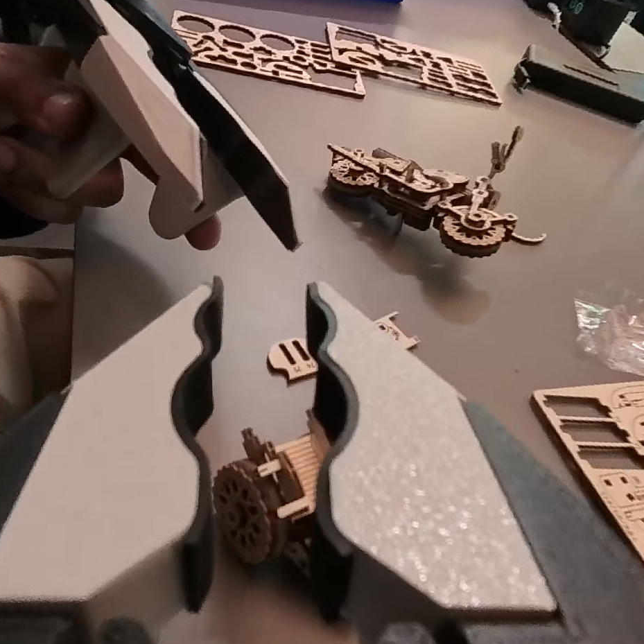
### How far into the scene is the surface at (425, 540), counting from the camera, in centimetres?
7.1

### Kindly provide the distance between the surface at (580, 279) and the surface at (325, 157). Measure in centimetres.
18.7

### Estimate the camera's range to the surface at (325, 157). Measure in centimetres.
39.7

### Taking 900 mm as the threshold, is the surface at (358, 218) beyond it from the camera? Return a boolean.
False

